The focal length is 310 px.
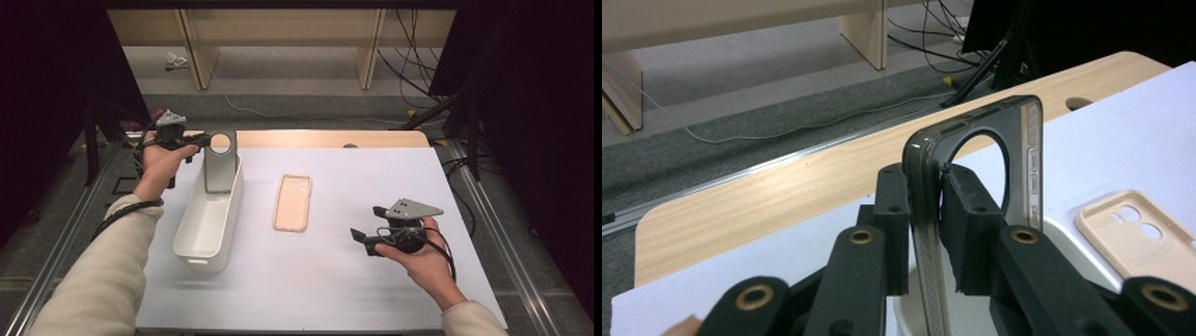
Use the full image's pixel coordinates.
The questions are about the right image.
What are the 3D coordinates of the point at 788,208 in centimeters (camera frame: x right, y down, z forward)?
(-10.7, 3.9, 29.6)

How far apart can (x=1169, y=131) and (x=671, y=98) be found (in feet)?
6.07

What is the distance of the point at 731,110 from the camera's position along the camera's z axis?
1.44m

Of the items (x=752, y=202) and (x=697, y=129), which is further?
(x=697, y=129)

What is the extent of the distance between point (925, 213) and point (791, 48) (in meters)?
2.05

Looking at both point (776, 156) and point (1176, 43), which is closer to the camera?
point (1176, 43)

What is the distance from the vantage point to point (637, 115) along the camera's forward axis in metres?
1.35

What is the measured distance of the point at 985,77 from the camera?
64.88 inches

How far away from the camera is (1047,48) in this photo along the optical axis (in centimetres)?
130.5

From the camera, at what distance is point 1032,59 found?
1.36 meters

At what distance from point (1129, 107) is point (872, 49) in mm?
1477

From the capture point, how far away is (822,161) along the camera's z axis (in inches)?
13.41

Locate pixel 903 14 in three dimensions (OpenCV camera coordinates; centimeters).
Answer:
(3.7, -112.5, 221.6)

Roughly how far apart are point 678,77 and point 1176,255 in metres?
2.03

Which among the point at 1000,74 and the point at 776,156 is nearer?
the point at 776,156

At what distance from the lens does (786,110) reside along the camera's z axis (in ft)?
4.77

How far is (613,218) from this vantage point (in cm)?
102.5

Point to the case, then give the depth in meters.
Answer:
(1021, 139), 0.118 meters
